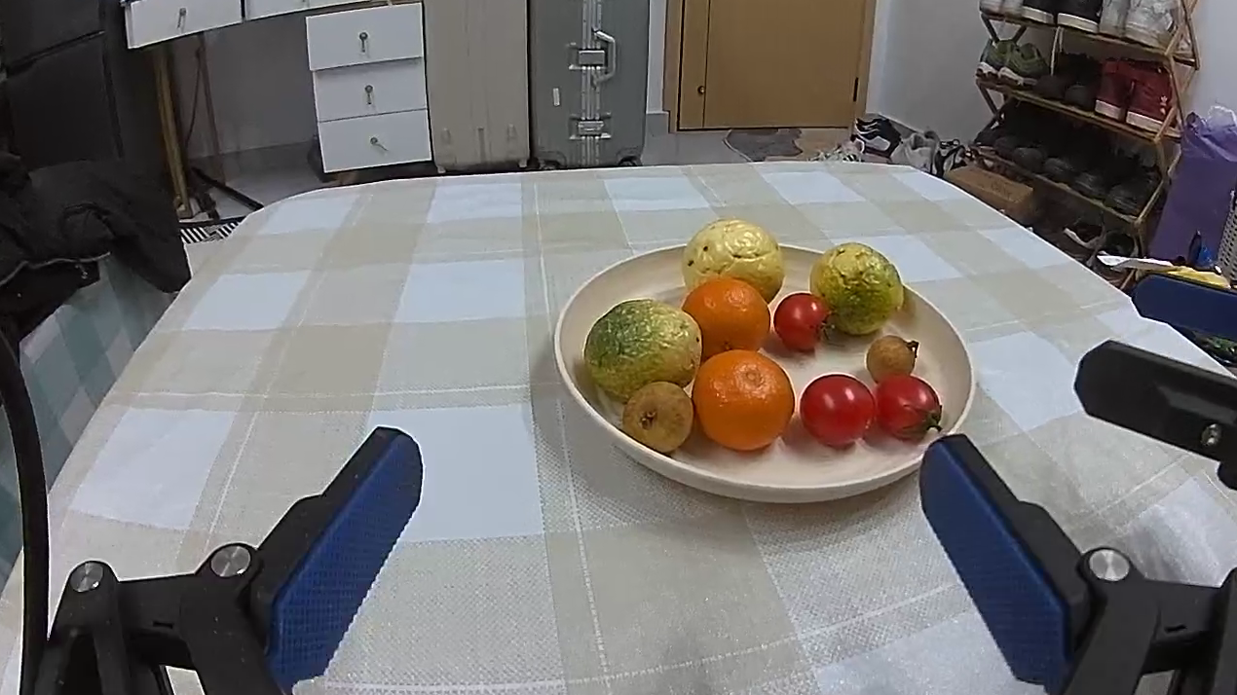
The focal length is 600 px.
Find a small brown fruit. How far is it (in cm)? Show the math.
Location: (660, 416)
Edges: (630, 398), (691, 432)
Apparent size = √((691 − 630)² + (432 − 398)²) = 70 px
Actual size ≈ 2.7 cm
Distance from the camera = focal length × actual size ÷ apparent size = 600 × 2.7 ÷ 70 = 23.1 cm
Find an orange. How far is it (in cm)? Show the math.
Location: (741, 394)
Edges: (693, 401), (794, 401)
Apparent size = 794 − 693 = 101 px
Actual size ≈ 3.9 cm
Distance from the camera = focal length × actual size ÷ apparent size = 600 × 3.9 ÷ 101 = 23.2 cm
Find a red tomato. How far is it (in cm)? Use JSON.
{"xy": [833, 407], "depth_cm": 22.7}
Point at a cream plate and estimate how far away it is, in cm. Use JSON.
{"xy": [795, 468], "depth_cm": 22.5}
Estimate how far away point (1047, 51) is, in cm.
144.6
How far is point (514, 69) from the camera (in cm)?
160.3
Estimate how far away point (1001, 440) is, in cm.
24.2
